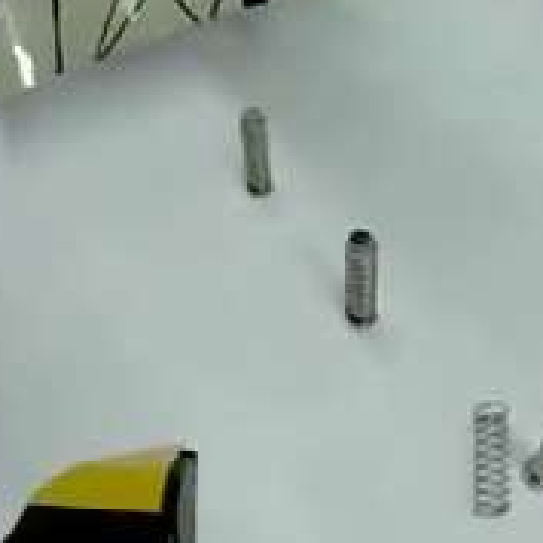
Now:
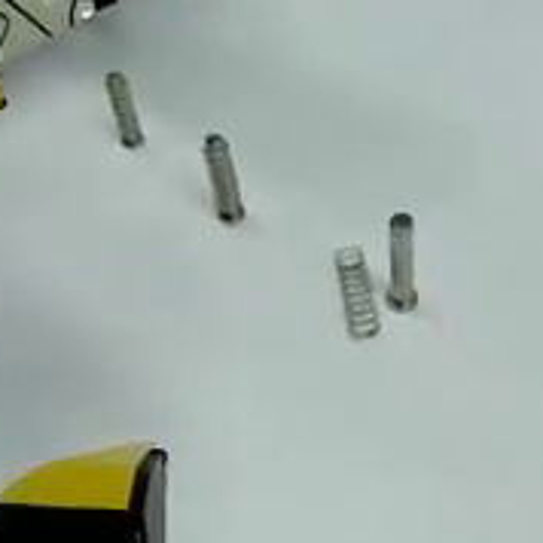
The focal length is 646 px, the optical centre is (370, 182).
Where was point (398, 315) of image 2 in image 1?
[531, 490]
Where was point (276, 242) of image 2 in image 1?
[404, 360]
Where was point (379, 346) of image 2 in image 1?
[498, 522]
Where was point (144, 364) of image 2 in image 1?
[222, 478]
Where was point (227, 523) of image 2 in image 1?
out of view
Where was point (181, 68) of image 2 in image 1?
[328, 101]
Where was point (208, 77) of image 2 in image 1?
[358, 120]
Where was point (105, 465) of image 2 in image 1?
on the gripper
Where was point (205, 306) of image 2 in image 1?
[307, 423]
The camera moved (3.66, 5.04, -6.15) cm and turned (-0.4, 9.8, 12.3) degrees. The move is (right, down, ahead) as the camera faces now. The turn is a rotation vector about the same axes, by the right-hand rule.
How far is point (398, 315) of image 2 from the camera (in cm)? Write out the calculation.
Match in image 1: (531, 490)
Lens distortion: too large to triangulate
Depth ≈ 32.6 cm
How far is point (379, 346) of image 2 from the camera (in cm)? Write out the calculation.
Match in image 1: (498, 522)
Lens distortion: too large to triangulate
Depth ≈ 31.2 cm
